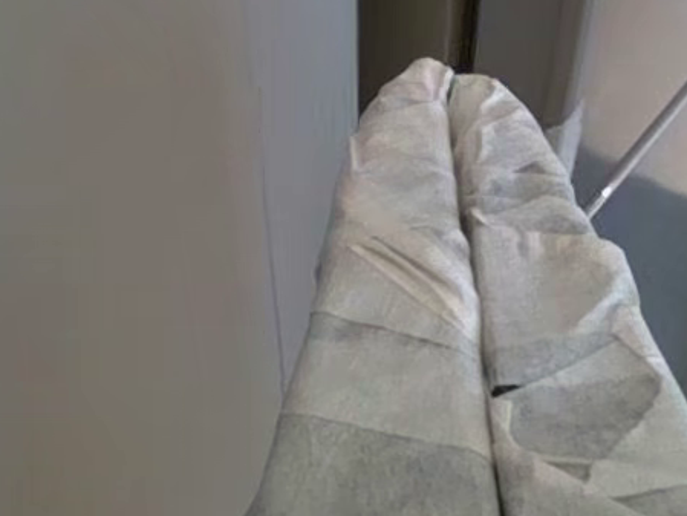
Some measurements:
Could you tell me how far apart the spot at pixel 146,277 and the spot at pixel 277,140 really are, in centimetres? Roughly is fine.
8 cm

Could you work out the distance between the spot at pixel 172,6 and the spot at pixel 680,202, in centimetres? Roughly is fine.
51 cm

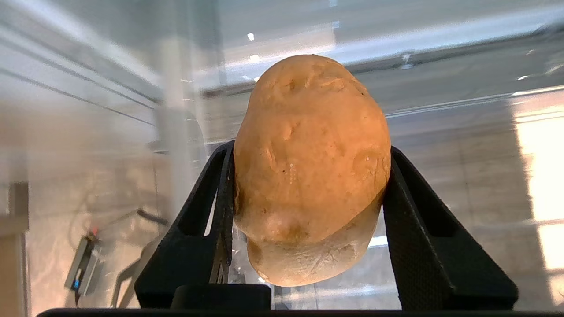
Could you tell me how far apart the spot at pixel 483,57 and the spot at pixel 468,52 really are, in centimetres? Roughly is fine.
2 cm

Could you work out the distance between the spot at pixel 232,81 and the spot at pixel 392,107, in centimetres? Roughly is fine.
20 cm

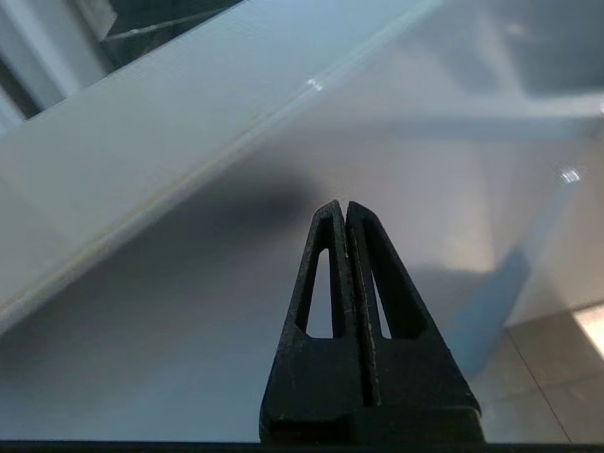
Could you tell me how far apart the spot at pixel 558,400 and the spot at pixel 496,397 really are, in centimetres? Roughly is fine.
16 cm

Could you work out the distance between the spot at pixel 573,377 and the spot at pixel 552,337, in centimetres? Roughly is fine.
12 cm

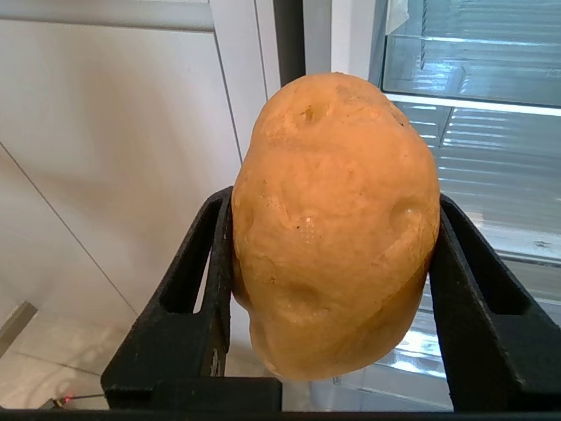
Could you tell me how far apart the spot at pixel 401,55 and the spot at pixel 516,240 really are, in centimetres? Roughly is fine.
31 cm

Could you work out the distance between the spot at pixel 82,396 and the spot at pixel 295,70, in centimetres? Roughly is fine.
133 cm

